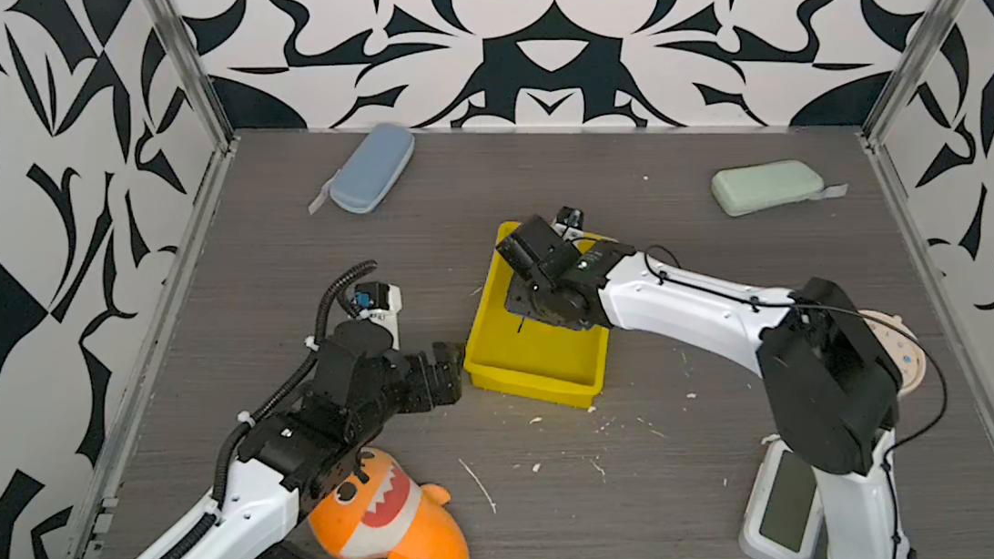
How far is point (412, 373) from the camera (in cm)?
73.9
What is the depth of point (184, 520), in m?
0.515
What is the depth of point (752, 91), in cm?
121.5
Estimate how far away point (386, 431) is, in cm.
73.5
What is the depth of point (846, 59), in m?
1.170
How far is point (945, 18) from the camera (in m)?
1.074
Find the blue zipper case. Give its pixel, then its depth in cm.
(364, 178), 113.9 cm
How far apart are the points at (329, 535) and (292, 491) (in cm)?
22.5
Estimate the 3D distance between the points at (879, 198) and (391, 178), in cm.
82.1
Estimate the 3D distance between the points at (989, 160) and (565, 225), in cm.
64.1
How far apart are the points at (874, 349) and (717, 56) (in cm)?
72.2
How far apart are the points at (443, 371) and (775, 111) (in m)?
0.824
